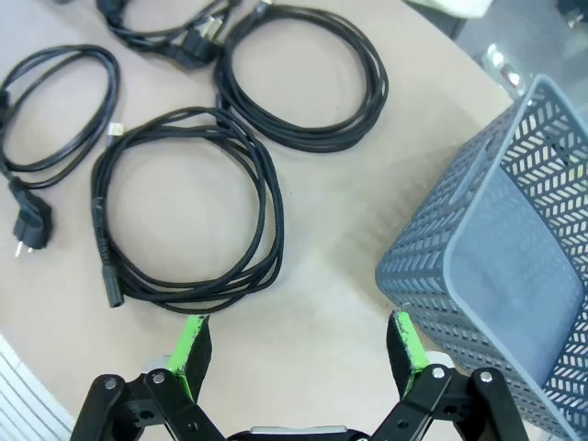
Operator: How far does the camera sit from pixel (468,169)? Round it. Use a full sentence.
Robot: The camera sees pixel (468,169) at a depth of 0.23 m.
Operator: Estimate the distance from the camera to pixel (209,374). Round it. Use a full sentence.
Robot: The camera depth at pixel (209,374) is 0.25 m.
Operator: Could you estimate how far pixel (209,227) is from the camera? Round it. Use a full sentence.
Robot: Pixel (209,227) appears at a camera distance of 0.27 m.
